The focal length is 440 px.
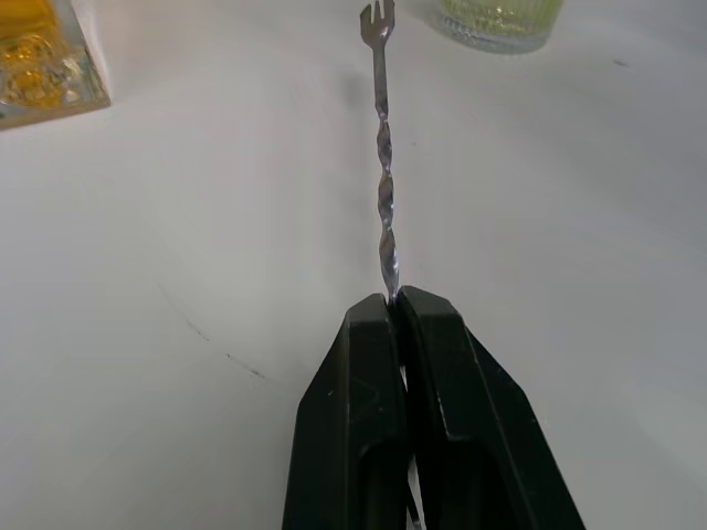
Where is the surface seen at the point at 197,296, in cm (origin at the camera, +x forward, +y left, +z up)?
(12.7, 4.6, -0.9)

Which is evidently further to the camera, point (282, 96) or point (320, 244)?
point (282, 96)

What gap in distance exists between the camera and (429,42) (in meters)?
0.234

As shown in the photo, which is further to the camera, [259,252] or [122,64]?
[122,64]

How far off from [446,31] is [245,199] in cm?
16.3

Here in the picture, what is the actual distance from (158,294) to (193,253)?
1.7cm

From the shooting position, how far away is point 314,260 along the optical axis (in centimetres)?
13.7

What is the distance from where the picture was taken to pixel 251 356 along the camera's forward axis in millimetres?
116

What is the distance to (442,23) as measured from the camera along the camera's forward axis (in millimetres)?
242

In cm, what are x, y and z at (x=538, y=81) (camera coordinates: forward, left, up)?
(21.8, -9.3, 9.3)

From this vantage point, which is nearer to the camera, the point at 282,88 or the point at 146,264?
the point at 146,264

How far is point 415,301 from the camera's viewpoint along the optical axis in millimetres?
83

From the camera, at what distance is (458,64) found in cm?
22.3

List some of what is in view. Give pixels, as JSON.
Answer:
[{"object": "twisted spoon", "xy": [381, 166]}]

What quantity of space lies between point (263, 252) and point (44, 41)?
119 mm

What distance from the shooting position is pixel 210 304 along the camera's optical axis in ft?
0.412

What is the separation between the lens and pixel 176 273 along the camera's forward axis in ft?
0.431

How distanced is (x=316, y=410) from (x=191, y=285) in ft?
0.259
